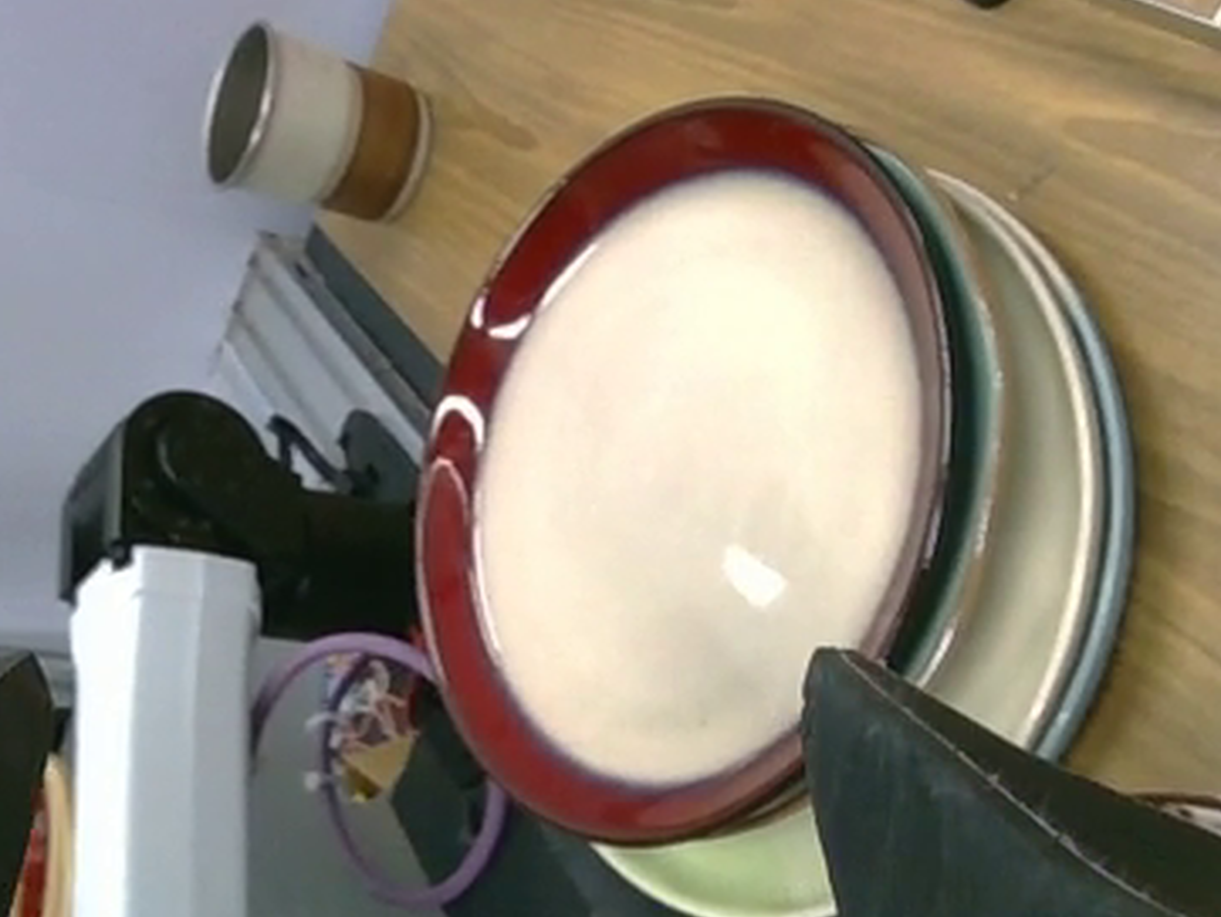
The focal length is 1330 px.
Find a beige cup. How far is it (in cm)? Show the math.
Position in the image: (309, 130)
Opposite edges: (212, 97), (426, 148)
Size in the image = √((426 - 212)² + (148 - 97)²) = 220 px
True size ≈ 10.2 cm
Distance from the camera = focal length · true size / size in the image = 1330 · 10.2 / 220 = 61.7 cm
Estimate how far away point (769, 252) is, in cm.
34.9
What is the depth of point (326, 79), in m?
0.584
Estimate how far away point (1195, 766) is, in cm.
27.9
